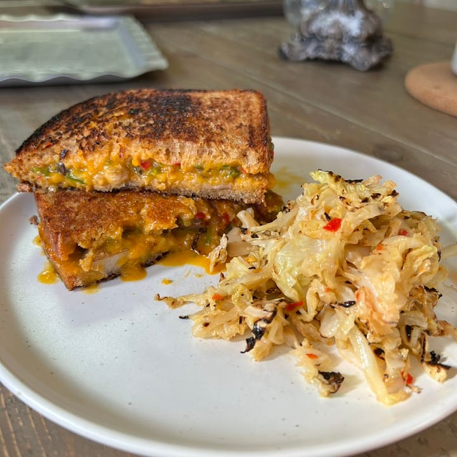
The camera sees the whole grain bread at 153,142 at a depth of 35.5 cm.
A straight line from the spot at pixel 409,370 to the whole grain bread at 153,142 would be 15.0 cm long.
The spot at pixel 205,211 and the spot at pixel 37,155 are 8.0 cm apart.
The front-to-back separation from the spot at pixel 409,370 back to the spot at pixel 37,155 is 7.3 cm.
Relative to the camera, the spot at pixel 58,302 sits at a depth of 32.3 cm.
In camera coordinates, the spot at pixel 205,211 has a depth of 35.7 cm.
